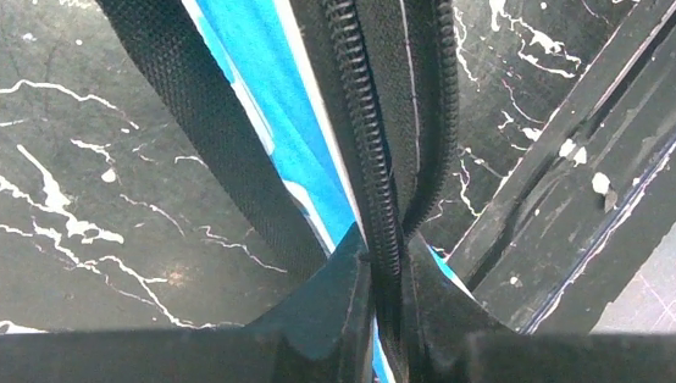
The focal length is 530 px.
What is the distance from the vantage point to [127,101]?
25.8 cm

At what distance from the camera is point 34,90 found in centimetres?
24.7

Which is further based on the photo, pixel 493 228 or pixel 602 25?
pixel 493 228

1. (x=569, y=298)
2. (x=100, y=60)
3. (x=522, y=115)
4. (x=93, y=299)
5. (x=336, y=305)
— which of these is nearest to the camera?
(x=336, y=305)

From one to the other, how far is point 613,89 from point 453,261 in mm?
154

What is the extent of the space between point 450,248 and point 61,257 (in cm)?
21.8

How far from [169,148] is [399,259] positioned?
19.0 centimetres

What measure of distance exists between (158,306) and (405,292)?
23.9cm

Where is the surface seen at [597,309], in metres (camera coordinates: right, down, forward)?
(0.202, 0.092, 0.394)

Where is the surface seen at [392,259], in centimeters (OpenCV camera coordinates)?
(1.2, 1.4, 11.3)

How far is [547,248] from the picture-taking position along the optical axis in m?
0.361

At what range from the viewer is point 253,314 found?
31.9 centimetres

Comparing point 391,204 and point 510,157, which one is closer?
point 391,204

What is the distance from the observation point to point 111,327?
0.986 feet

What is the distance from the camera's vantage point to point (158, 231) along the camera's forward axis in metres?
0.286

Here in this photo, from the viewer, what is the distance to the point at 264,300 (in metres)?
0.317

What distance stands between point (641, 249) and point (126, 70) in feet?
1.201

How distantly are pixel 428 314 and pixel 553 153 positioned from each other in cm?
28.4

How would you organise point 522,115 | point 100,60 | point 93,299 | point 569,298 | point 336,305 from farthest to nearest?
point 569,298, point 522,115, point 93,299, point 100,60, point 336,305

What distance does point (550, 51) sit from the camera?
30.0 centimetres

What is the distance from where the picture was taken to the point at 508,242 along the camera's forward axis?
0.352 m

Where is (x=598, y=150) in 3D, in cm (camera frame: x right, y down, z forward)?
(17.7, -2.8, 34.1)

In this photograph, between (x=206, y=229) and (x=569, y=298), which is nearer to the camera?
(x=206, y=229)
